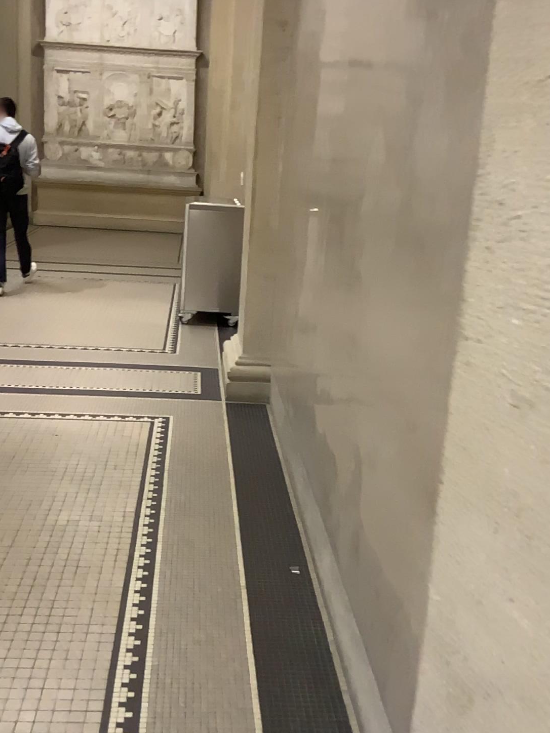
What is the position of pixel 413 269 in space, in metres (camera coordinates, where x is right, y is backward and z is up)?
(0.31, -1.82, 0.22)

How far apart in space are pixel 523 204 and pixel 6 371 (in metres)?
4.29

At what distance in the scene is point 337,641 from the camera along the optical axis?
250 cm

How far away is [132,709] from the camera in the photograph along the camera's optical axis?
2.19m

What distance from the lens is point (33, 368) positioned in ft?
15.5

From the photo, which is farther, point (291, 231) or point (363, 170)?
point (291, 231)

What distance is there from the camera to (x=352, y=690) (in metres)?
2.28

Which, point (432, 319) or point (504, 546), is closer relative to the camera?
point (504, 546)

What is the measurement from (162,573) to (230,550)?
1.01 ft

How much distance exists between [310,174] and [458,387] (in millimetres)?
2577

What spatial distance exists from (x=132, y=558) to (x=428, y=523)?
1.59 metres

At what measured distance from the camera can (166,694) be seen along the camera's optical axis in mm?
2264

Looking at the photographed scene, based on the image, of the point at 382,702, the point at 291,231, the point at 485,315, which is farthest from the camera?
the point at 291,231

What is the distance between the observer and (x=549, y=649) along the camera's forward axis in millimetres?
713

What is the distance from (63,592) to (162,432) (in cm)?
156

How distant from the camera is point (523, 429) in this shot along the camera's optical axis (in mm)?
782

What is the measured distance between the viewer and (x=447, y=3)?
162cm

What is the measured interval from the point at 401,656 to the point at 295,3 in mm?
3419

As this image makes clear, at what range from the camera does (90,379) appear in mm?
4710

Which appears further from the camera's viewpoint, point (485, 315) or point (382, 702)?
point (382, 702)

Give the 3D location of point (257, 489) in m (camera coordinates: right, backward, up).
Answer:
(-0.08, -3.64, -0.55)

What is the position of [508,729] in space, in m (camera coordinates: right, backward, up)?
(0.22, -0.80, -0.35)

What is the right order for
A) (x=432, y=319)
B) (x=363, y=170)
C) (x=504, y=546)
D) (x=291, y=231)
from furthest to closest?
(x=291, y=231) → (x=363, y=170) → (x=432, y=319) → (x=504, y=546)
